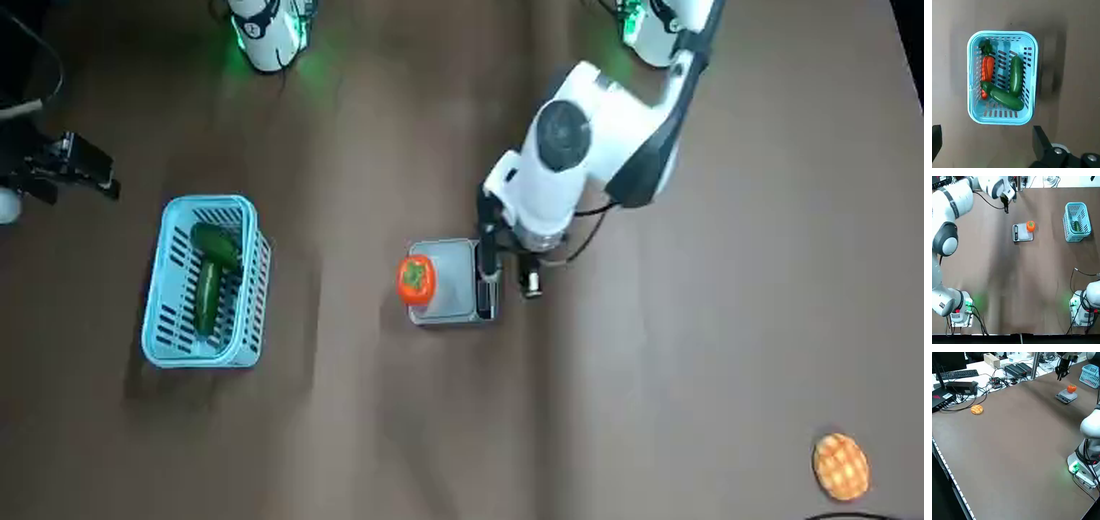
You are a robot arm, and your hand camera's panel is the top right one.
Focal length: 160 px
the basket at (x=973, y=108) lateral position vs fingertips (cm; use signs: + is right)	-6.5
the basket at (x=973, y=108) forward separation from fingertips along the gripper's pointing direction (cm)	30.9
